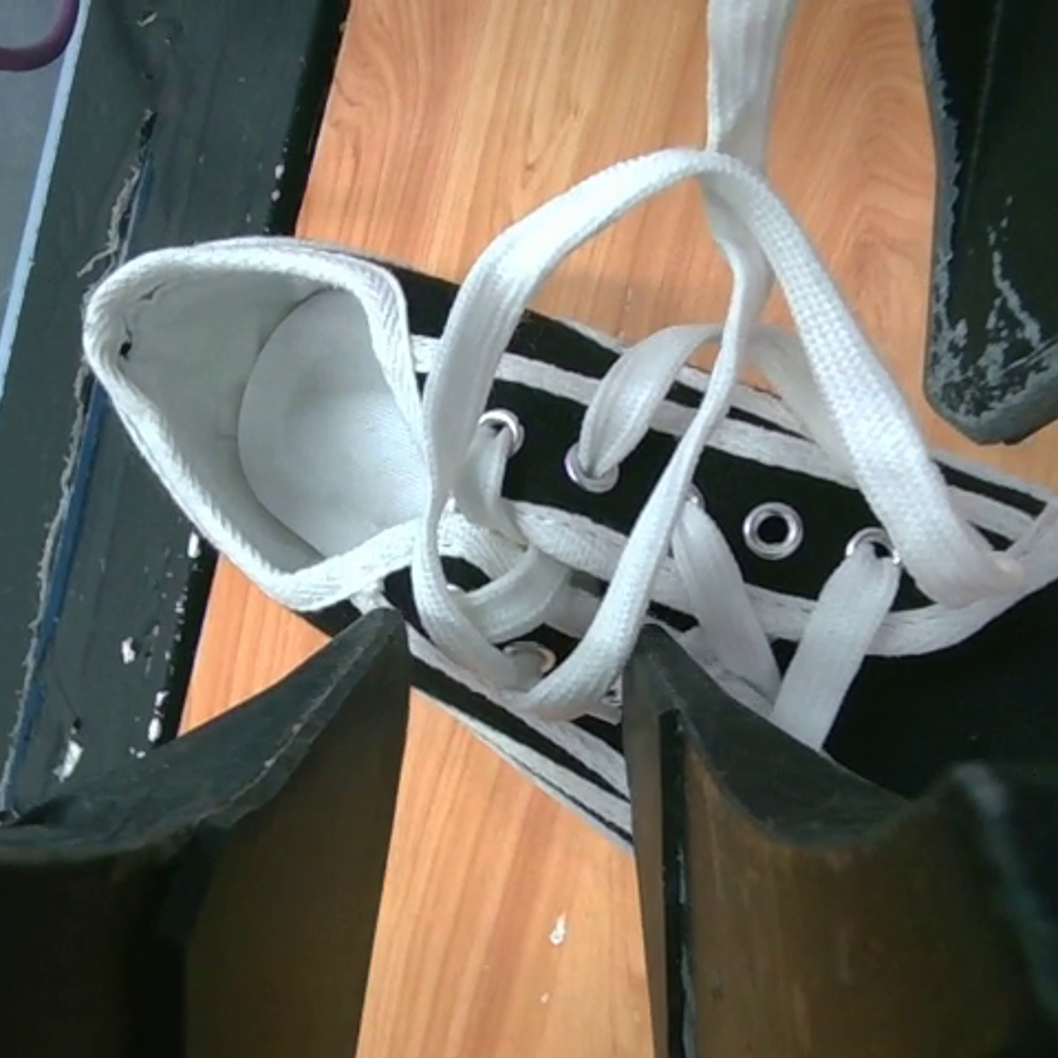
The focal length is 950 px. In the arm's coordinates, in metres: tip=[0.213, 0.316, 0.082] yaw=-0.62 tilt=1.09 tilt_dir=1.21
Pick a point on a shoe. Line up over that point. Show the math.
Shoe: at (486, 472)
Spot straight below the gripper: (512, 637)
Offset right in the picture ≈ 0.003 m
Offset up in the picture ≈ 0.023 m
Picture right, in the arm's axes = (cos(yaw), sin(yaw)) = (cos(-0.62), sin(-0.62)) = (0.814, -0.581)
Picture up, in the arm's axes = (-sin(yaw), cos(yaw)) = (0.581, 0.814)
Move = offset right × picture right + offset up × picture up = 0.003 × (0.814, -0.581) + 0.023 × (0.581, 0.814) = (0.016, 0.017) m
Target = tip + move = (0.213, 0.316) + (0.016, 0.017) = (0.229, 0.333) m
Distance to move = √(0.016² + 0.017²) = 0.023 m
Lined up before the move (within 0.02 m)? 0.023 ≥ 0.02, so no
